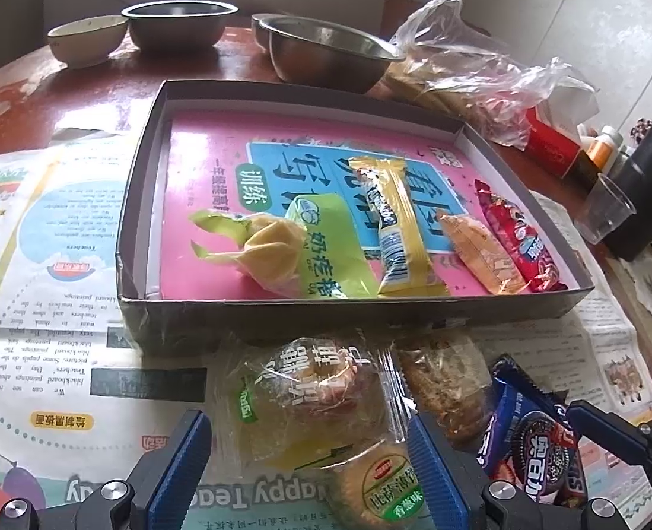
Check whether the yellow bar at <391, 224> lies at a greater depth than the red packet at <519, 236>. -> no
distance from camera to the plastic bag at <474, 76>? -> 14.6 inches
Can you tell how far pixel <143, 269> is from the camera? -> 6.2 inches
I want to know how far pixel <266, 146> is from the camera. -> 10.5 inches
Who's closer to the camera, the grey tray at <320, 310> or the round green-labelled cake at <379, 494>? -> the round green-labelled cake
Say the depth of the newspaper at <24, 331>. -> 5.2 inches
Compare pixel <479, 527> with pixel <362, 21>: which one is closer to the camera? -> pixel <479, 527>
